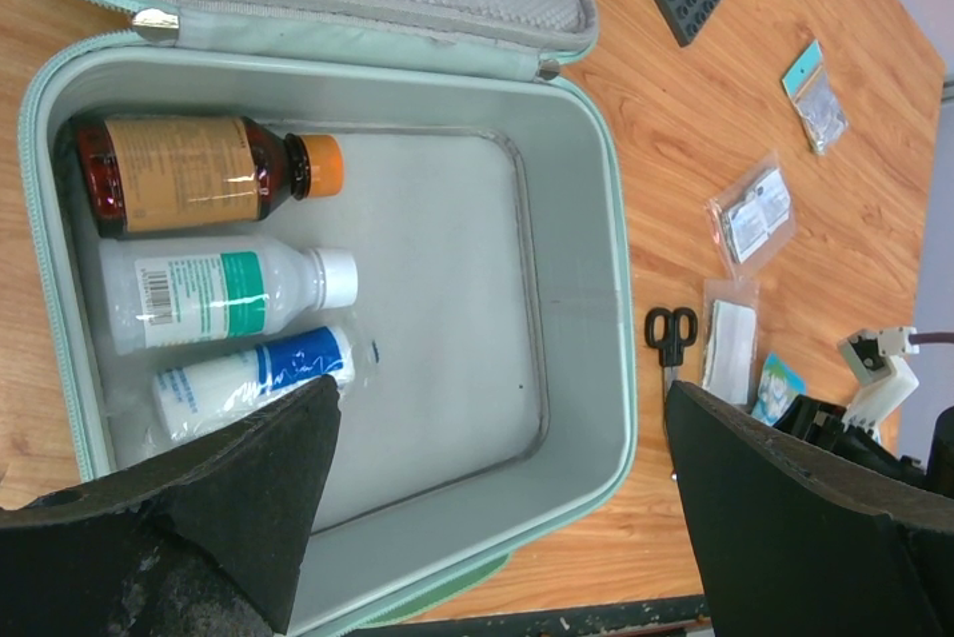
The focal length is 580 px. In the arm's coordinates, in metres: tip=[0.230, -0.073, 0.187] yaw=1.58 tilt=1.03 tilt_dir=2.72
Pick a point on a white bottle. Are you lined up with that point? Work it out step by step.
White bottle: at (207, 289)
Where the gripper would land if it went straight down: (323, 356)
Error right in the image ≈ -0.052 m
Error up in the image ≈ 0.028 m
Image right, in the arm's axes = (cos(yaw), sin(yaw)) = (cos(1.58), sin(1.58)) = (-0.009, 1.000)
Image up, in the arm's axes = (-sin(yaw), cos(yaw)) = (-1.000, -0.009)
Move = error right × image right + error up × image up = -0.052 × (-0.009, 1.000) + 0.028 × (-1.000, -0.009) = (-0.028, -0.052) m
New position = tip + move = (0.230, -0.073) + (-0.028, -0.052) = (0.202, -0.125) m
Length of the move = √((-0.028)² + (-0.052)²) = 0.059 m
Lined up (within 0.02 m)? 0.059 ≥ 0.02, so no
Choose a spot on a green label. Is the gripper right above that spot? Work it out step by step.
Green label: at (247, 299)
Where the gripper would land if it went straight down: (323, 356)
Error right in the image ≈ -0.037 m
Error up in the image ≈ 0.025 m
Image right, in the arm's axes = (cos(yaw), sin(yaw)) = (cos(1.58), sin(1.58)) = (-0.009, 1.000)
Image up, in the arm's axes = (-sin(yaw), cos(yaw)) = (-1.000, -0.009)
Move = error right × image right + error up × image up = -0.037 × (-0.009, 1.000) + 0.025 × (-1.000, -0.009) = (-0.025, -0.037) m
New position = tip + move = (0.230, -0.073) + (-0.025, -0.037) = (0.205, -0.110) m
Length of the move = √((-0.025)² + (-0.037)²) = 0.045 m
Lined up (within 0.02 m)? 0.045 ≥ 0.02, so no
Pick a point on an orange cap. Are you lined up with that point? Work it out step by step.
Orange cap: at (320, 146)
Where the gripper would land if it went straight down: (323, 356)
Error right in the image ≈ -0.006 m
Error up in the image ≈ 0.095 m
Image right, in the arm's axes = (cos(yaw), sin(yaw)) = (cos(1.58), sin(1.58)) = (-0.009, 1.000)
Image up, in the arm's axes = (-sin(yaw), cos(yaw)) = (-1.000, -0.009)
Move = error right × image right + error up × image up = -0.006 × (-0.009, 1.000) + 0.095 × (-1.000, -0.009) = (-0.095, -0.007) m
New position = tip + move = (0.230, -0.073) + (-0.095, -0.007) = (0.135, -0.080) m
Length of the move = √((-0.095)² + (-0.007)²) = 0.095 m
Lined up (within 0.02 m)? 0.095 ≥ 0.02, so no
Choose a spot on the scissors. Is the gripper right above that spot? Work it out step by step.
Scissors: at (671, 342)
Where the gripper would land if it went straight down: (323, 356)
Error right in the image ≈ 0.292 m
Error up in the image ≈ 0.001 m
Image right, in the arm's axes = (cos(yaw), sin(yaw)) = (cos(1.58), sin(1.58)) = (-0.009, 1.000)
Image up, in the arm's axes = (-sin(yaw), cos(yaw)) = (-1.000, -0.009)
Move = error right × image right + error up × image up = 0.292 × (-0.009, 1.000) + 0.001 × (-1.000, -0.009) = (-0.004, 0.292) m
New position = tip + move = (0.230, -0.073) + (-0.004, 0.292) = (0.226, 0.219) m
Length of the move = √((-0.004)² + 0.292²) = 0.292 m
Lined up (within 0.02 m)? 0.292 ≥ 0.02, so no
